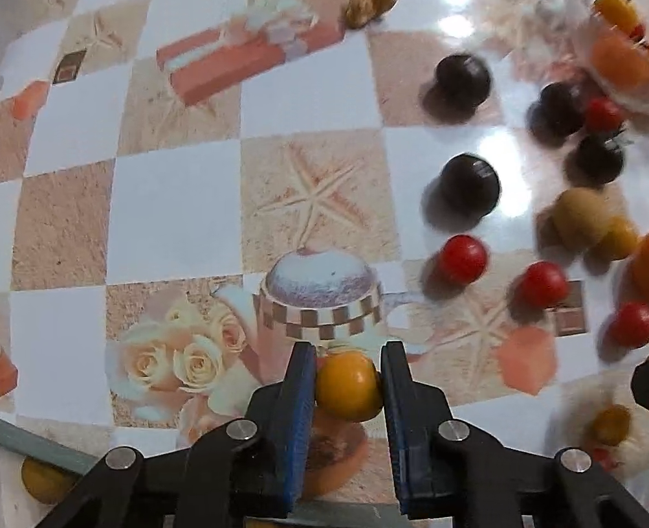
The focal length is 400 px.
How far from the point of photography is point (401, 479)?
7.1 centimetres

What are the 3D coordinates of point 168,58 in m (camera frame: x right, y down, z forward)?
(-0.089, -0.113, 0.190)

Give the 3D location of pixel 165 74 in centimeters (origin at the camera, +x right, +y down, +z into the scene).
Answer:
(-8.8, -10.1, 18.7)

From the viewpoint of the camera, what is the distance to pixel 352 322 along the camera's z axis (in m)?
0.161

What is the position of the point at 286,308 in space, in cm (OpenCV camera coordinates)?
(-1.5, 1.8, 16.2)

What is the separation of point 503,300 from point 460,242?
36 millimetres

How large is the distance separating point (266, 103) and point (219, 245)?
2.90 inches

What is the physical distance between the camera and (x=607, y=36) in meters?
0.146

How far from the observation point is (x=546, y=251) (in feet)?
0.544

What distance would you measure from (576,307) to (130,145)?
232mm

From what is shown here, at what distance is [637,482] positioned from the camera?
0.452 feet

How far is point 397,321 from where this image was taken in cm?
16.1

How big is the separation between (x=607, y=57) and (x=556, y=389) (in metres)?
0.179

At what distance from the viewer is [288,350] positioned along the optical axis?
15.9cm

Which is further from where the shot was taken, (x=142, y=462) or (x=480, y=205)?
(x=480, y=205)

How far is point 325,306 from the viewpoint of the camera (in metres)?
0.162

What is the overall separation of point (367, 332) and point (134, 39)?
0.213 m

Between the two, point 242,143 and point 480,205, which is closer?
point 480,205

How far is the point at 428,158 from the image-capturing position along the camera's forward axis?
17.6cm

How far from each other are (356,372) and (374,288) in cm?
5.6
